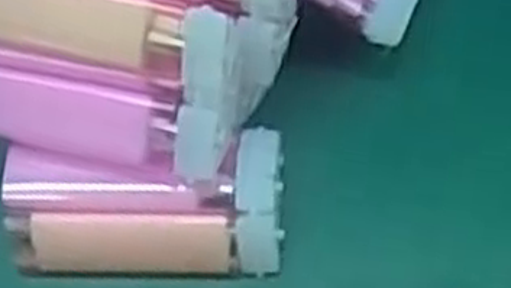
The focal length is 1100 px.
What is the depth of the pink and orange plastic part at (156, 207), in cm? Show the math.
Endpoints: (1, 202), (281, 195)
Physical size ~ 6.9 cm
Size in pixels = sqrt((281 - 1)**2 + (202 - 195)**2) = 280 px
Distance = focal length * physical size / size in pixels = 1100 * 6.9 / 280 = 27.1 cm
